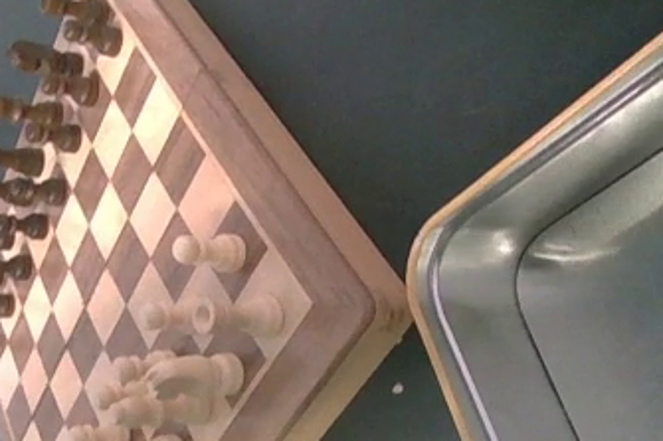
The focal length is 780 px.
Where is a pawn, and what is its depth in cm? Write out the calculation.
Position in the image: (222, 252)
Edges: (173, 253), (246, 253)
Apparent size = 246 - 173 = 73 px
Real size ≈ 2.8 cm
Depth = focal length × real size / apparent size = 780 × 2.8 / 73 = 29.9 cm
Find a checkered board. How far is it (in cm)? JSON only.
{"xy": [183, 153], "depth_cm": 34.2}
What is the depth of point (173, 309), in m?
0.338
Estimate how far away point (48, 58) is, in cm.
40.3
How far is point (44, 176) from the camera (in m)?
0.451
